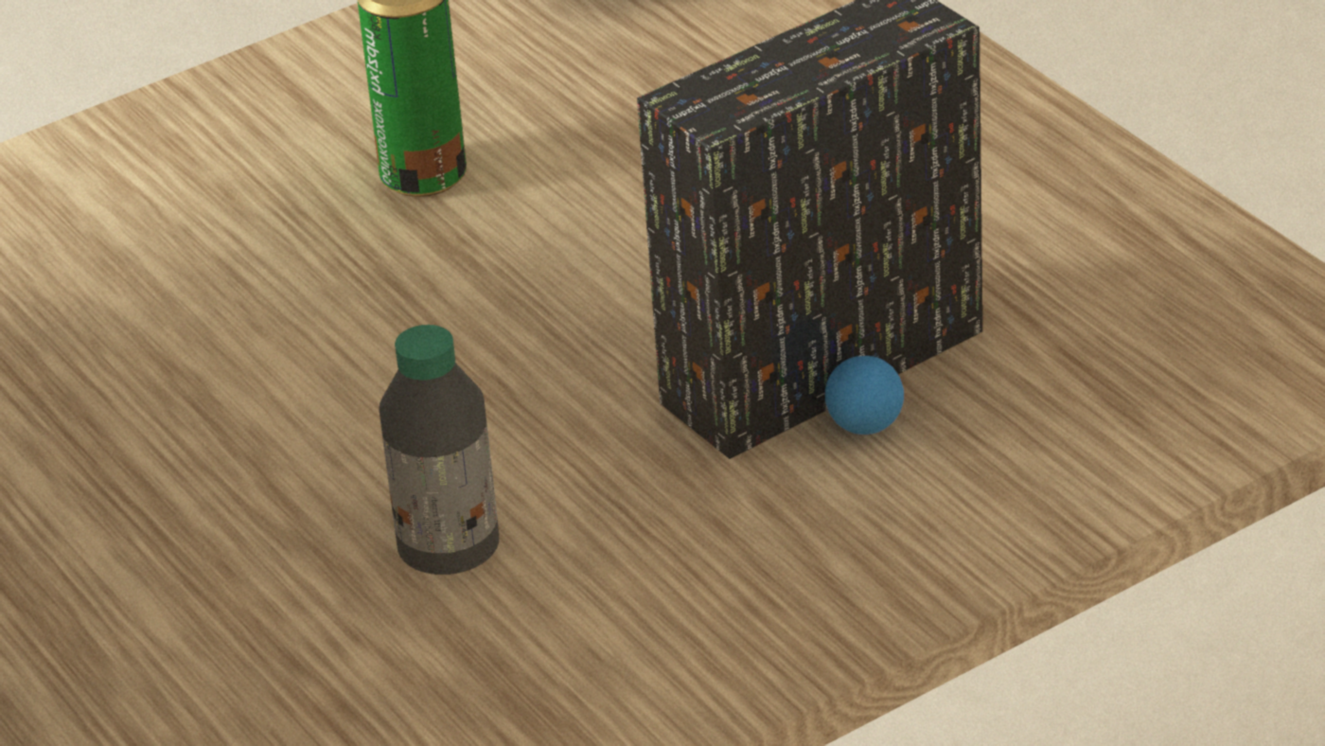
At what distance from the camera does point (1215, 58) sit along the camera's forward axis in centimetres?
368.5

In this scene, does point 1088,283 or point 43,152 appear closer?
point 1088,283

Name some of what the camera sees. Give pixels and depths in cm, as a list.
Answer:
- box (812, 213): 200.6 cm

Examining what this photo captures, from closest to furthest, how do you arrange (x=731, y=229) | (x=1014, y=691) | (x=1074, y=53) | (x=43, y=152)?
(x=731, y=229) → (x=43, y=152) → (x=1014, y=691) → (x=1074, y=53)

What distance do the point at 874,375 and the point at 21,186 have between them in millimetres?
582

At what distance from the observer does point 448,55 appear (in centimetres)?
223.2

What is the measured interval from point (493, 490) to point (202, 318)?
0.282 metres

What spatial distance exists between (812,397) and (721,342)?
87mm

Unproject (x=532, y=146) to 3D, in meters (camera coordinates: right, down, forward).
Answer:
(-0.079, -0.138, 2.316)

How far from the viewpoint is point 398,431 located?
1947mm

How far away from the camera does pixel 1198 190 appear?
7.337 ft

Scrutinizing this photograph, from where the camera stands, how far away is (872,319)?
2.076 meters

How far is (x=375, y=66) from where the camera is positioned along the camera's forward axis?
7.308 feet

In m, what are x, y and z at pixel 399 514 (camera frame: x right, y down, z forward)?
(-0.137, 0.074, 1.986)

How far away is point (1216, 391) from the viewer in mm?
2083

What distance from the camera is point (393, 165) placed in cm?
226.6

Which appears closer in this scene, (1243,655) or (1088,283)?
(1088,283)
